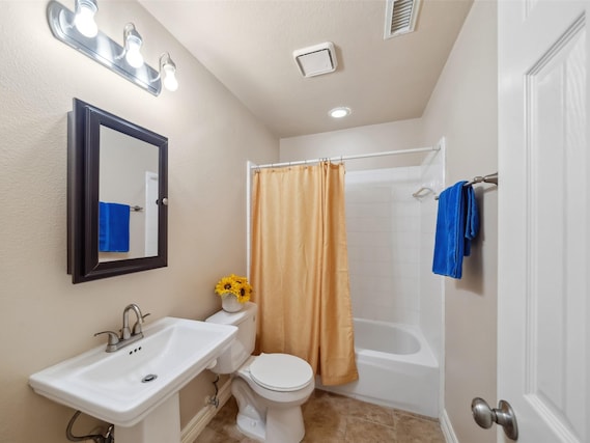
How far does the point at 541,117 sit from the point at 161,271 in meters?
1.49

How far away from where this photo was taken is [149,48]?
3.98 feet

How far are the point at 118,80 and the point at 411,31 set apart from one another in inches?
59.4

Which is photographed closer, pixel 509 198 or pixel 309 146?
pixel 509 198

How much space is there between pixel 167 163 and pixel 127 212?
1.14 feet

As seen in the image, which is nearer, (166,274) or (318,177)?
(166,274)

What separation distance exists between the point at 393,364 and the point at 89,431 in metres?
1.77

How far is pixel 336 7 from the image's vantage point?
1215mm

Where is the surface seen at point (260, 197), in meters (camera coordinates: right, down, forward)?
(-0.31, -0.21, 2.11)

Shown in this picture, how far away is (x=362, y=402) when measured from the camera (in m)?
1.88

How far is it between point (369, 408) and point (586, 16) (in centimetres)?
221

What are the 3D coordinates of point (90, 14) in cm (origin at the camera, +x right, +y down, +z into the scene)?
(-74, -75, 84)

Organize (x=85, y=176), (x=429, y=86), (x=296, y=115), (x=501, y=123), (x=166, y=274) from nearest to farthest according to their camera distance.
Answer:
(x=501, y=123) < (x=85, y=176) < (x=166, y=274) < (x=429, y=86) < (x=296, y=115)

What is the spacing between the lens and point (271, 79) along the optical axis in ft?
5.75

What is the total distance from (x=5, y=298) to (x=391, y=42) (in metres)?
2.07

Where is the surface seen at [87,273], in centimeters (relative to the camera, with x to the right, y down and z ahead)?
(-78, 19, 87)

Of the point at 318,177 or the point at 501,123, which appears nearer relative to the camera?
the point at 501,123

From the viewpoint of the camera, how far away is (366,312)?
101 inches

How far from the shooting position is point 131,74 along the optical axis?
108 cm

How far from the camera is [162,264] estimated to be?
1.22 m

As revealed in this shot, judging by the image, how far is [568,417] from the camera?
41cm

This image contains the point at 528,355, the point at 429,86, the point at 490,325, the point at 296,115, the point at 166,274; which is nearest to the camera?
the point at 528,355

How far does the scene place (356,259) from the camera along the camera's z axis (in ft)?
8.60
